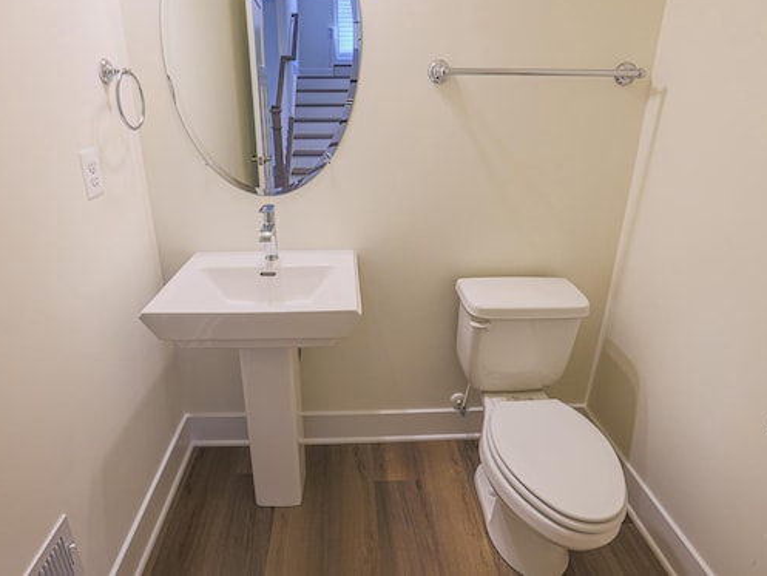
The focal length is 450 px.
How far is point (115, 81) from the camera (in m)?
1.22
